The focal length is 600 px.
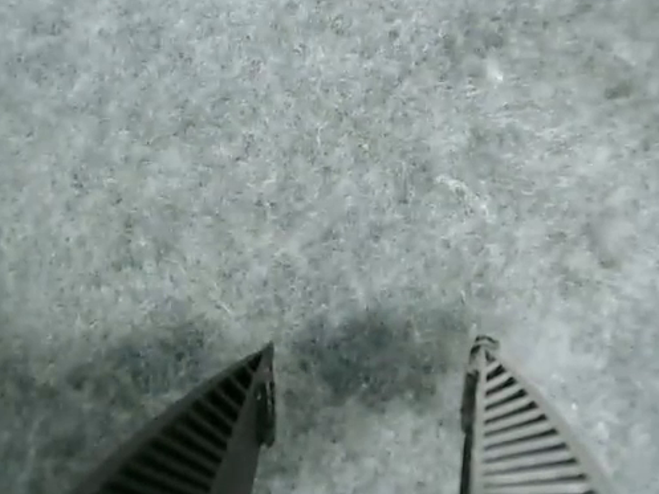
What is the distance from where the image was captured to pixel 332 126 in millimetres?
160

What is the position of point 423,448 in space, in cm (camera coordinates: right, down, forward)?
(2.2, 4.7, 13.8)

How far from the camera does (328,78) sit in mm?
164

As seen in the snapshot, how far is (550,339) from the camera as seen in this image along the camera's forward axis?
0.14 m

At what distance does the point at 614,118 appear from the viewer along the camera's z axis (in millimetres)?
159

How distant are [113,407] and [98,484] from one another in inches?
2.37

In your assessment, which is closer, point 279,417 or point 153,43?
point 279,417

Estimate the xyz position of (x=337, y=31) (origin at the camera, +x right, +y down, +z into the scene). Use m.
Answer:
(0.002, -0.059, 0.168)

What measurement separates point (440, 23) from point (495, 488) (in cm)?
12.7

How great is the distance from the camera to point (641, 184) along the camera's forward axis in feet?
0.51

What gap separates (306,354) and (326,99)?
68 mm

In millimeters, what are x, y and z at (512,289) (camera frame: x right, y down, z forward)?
(45, 10, 148)

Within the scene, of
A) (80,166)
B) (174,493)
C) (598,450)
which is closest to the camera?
(174,493)

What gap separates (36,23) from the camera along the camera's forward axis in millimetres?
171

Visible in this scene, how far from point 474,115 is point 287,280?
0.215 feet

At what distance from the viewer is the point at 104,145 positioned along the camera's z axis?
0.16 m

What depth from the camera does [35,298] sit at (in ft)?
0.49

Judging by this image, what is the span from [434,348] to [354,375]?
0.02 m

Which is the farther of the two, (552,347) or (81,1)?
(81,1)

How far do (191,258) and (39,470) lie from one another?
0.06 meters

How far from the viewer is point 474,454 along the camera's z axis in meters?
0.09

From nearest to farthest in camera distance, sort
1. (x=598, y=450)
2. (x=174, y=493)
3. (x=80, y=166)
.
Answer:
(x=174, y=493), (x=598, y=450), (x=80, y=166)

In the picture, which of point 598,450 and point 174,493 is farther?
point 598,450
